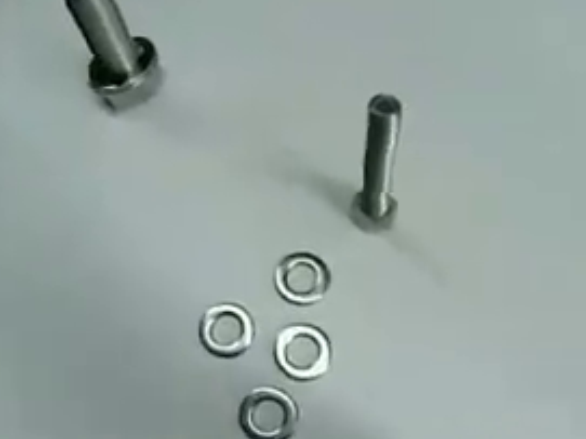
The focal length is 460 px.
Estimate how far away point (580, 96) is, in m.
0.19
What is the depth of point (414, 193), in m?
0.17
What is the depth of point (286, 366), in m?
0.15
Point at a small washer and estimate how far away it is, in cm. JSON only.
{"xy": [271, 435], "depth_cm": 14.4}
